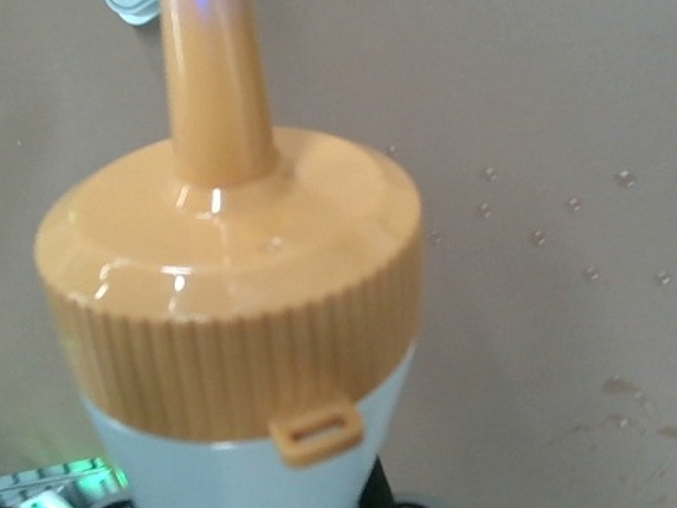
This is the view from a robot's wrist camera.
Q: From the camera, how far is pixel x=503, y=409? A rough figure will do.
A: 49 cm
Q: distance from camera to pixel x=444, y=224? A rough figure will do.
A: 47 cm
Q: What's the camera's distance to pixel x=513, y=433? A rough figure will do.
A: 49 cm
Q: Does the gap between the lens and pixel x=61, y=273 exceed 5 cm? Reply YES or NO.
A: YES
